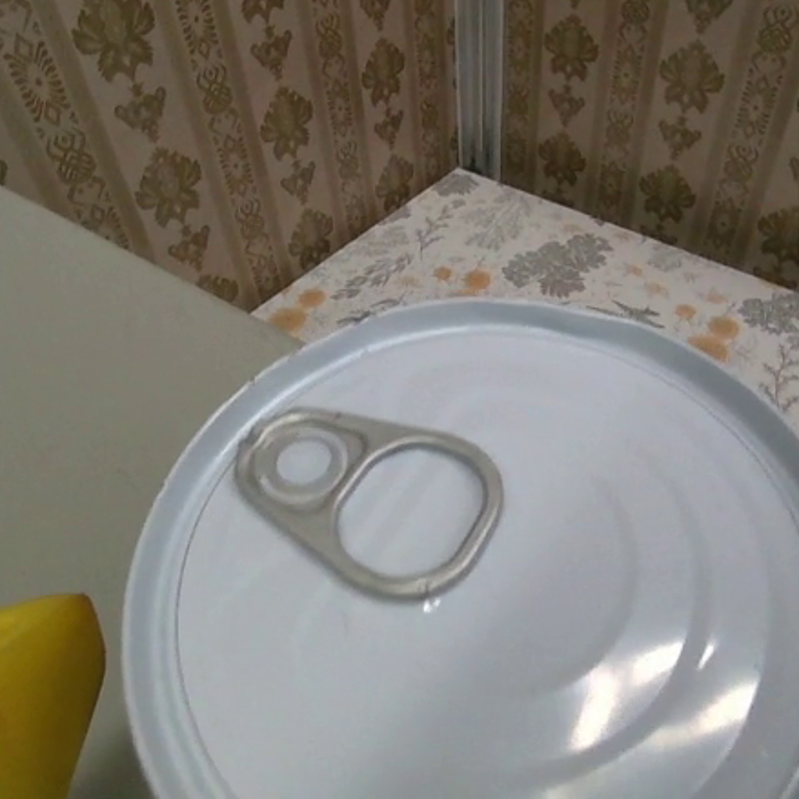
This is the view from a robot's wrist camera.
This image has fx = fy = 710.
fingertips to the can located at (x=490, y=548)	1 inch.
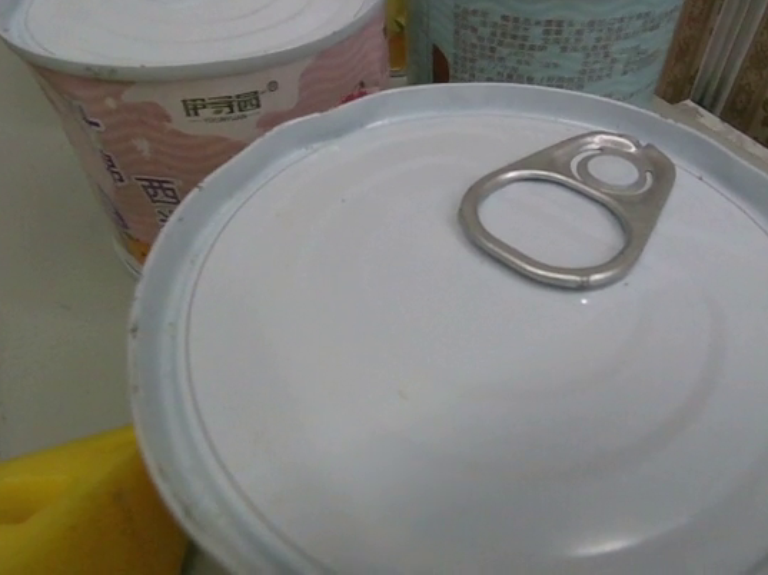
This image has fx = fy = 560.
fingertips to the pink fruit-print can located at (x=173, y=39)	3 inches.
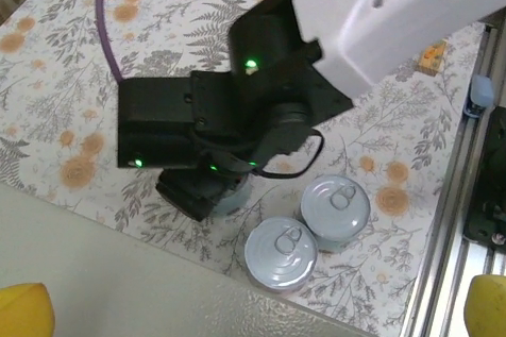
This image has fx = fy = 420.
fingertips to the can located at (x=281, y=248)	13 inches.
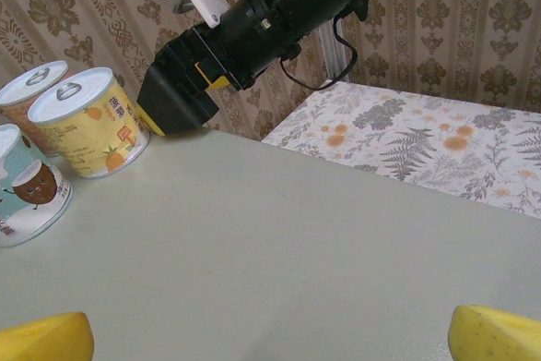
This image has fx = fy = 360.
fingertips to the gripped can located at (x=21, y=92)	14 inches.
